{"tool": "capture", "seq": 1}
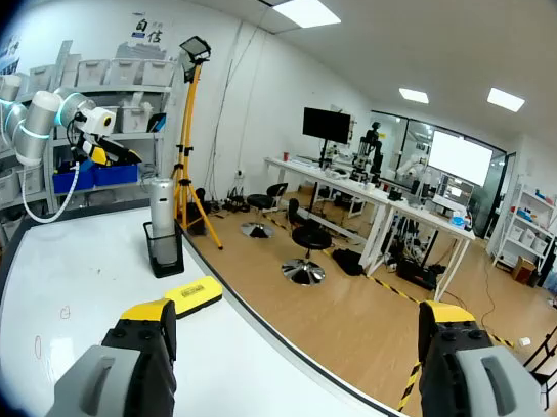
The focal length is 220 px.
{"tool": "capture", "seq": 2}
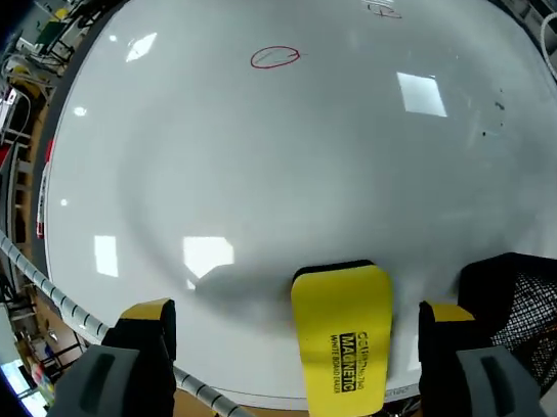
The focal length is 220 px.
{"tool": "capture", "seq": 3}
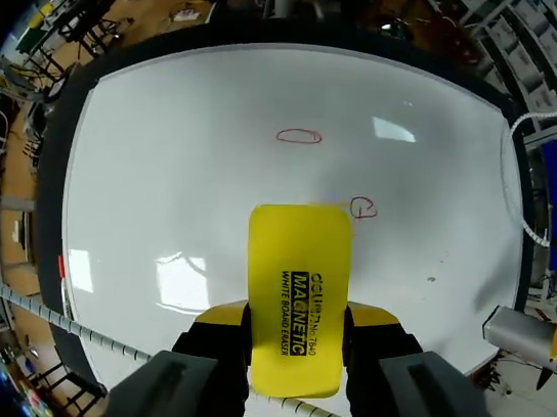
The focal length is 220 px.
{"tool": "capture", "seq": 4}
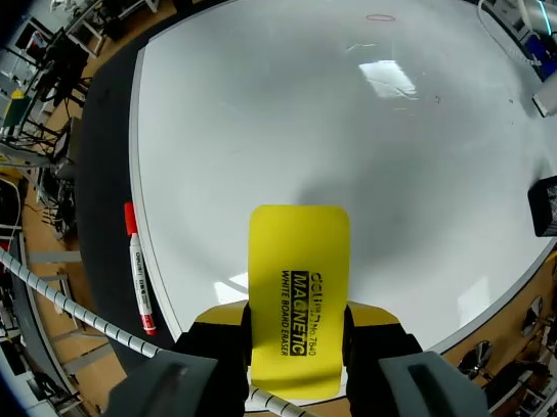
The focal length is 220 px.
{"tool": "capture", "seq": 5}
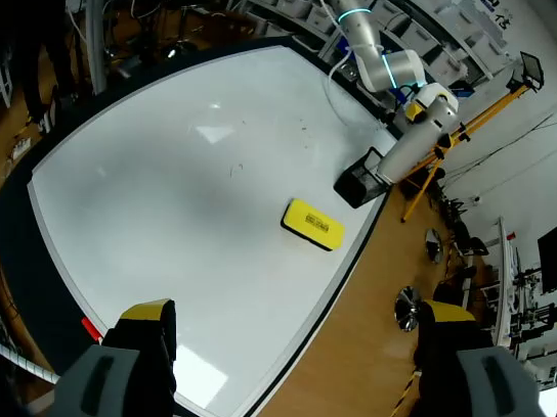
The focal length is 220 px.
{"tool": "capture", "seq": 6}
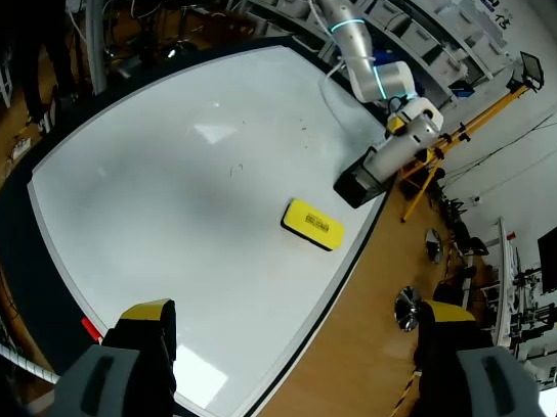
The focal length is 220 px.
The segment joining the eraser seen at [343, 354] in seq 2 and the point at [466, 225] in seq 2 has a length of 12 cm.
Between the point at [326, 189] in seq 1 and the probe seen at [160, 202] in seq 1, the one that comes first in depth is the probe seen at [160, 202] in seq 1.
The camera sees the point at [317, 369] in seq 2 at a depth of 9 cm.
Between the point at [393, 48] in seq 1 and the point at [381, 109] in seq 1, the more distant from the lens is the point at [381, 109] in seq 1.
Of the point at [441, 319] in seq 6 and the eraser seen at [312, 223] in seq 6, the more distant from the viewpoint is the eraser seen at [312, 223] in seq 6.
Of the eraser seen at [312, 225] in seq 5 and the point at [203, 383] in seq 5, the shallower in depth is the point at [203, 383] in seq 5.
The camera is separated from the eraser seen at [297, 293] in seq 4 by 9 cm.
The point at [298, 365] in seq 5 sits 96 cm from the camera.
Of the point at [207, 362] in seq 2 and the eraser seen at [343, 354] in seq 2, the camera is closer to the eraser seen at [343, 354] in seq 2.
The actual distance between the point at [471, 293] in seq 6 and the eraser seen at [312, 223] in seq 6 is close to 241 cm.
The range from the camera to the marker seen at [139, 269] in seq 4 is 20 cm.
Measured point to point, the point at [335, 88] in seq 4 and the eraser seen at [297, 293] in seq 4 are 20 cm apart.
